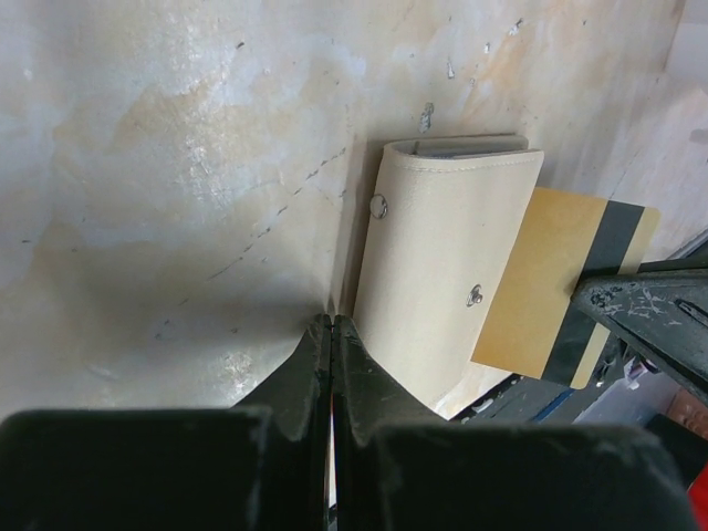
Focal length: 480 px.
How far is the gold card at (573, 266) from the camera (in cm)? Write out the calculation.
Real size ≈ 8.1 cm
Endpoints: (532, 377), (599, 198)
Size in pixels = √((599 − 532)² + (377 − 198)²) = 191 px
Distance from the camera = focal length × real size / size in pixels = 480 × 8.1 / 191 = 20.4 cm
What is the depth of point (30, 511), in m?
0.029
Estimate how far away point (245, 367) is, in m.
0.140
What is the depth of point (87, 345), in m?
0.106
